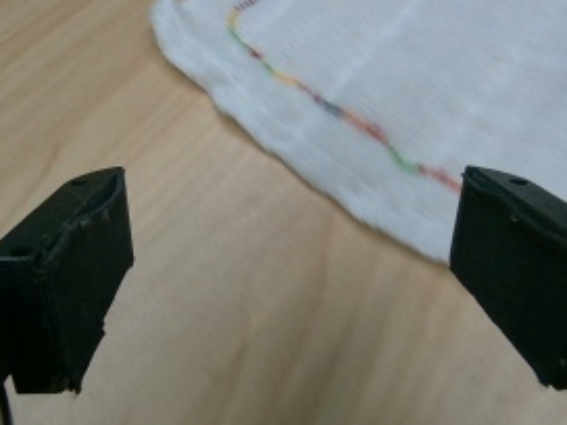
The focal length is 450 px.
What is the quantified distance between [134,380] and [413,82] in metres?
0.151

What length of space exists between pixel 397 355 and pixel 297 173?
0.231ft

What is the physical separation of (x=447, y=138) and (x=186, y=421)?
0.435 ft

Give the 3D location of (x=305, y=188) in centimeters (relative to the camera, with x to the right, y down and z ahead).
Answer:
(0.8, -0.9, 16.4)

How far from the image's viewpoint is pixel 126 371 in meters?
0.137

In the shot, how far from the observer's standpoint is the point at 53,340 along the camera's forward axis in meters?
0.069

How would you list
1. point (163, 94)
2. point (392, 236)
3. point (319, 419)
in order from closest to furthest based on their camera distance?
point (319, 419), point (392, 236), point (163, 94)

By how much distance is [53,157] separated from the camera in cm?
17.4

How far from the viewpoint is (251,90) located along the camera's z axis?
185 millimetres

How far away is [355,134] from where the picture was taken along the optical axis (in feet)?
0.571

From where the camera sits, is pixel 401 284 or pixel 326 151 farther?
pixel 326 151

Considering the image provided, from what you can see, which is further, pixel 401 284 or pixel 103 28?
pixel 103 28

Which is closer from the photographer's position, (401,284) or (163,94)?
(401,284)

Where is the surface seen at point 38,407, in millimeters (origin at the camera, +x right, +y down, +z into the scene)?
(-74, 59, 133)

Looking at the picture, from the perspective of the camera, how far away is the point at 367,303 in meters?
0.145

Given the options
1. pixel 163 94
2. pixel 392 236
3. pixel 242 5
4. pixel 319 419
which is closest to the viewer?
pixel 319 419

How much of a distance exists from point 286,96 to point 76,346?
135 mm

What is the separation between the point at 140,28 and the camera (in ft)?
0.672

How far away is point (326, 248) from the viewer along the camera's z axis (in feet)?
0.504

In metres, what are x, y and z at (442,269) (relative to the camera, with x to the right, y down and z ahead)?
(0.052, 0.019, 0.150)

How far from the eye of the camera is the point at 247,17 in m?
0.205

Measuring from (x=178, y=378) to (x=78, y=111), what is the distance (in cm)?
11.7

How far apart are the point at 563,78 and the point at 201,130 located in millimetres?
146
